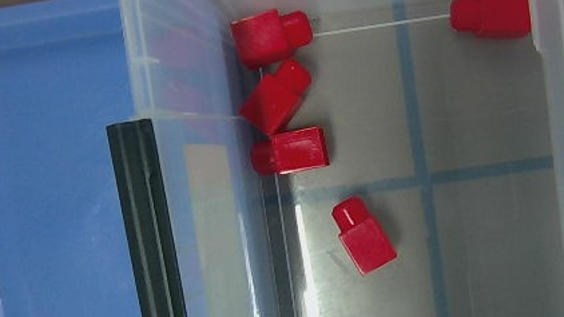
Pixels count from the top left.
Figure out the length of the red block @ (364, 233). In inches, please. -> 2.3
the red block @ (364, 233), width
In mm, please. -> 32
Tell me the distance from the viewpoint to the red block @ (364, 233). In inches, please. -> 18.5
